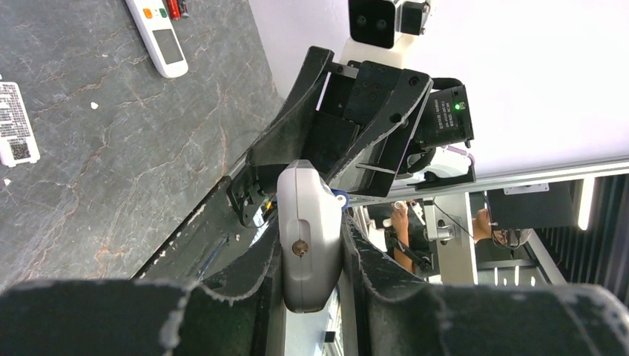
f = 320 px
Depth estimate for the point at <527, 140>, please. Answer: 754 millimeters.
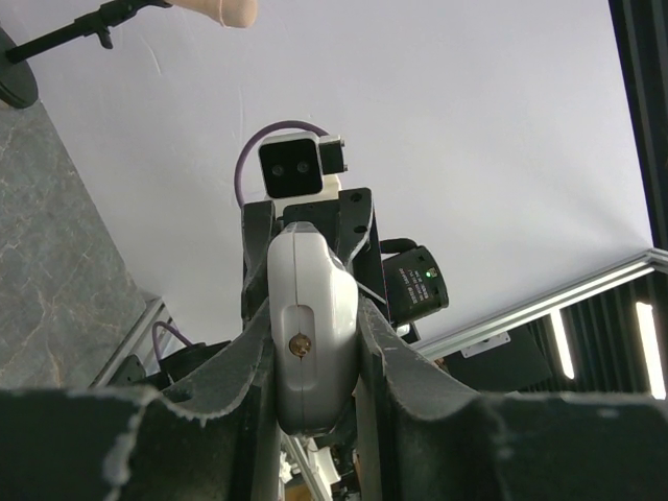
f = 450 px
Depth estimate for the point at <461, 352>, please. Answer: 1065 millimeters.
